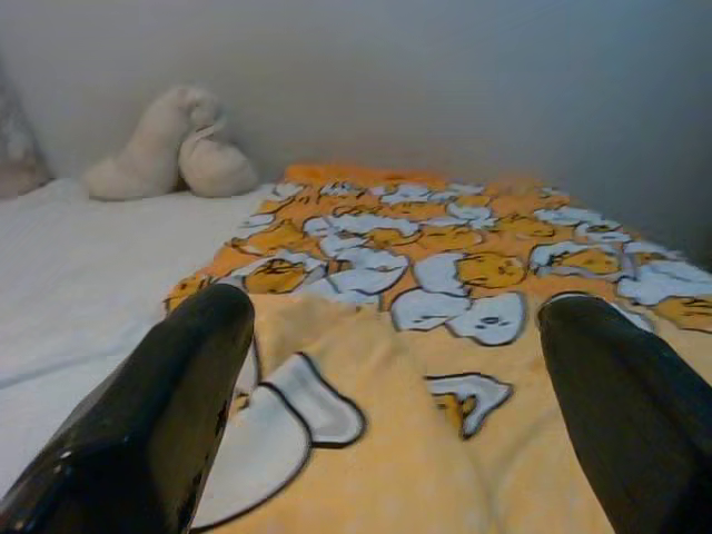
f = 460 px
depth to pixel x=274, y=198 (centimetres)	116.1
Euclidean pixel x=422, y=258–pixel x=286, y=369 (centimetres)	42.0
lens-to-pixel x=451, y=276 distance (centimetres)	69.5
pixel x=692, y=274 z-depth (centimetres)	70.3
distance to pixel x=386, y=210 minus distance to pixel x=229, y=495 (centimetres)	72.6
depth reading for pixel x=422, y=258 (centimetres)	76.7
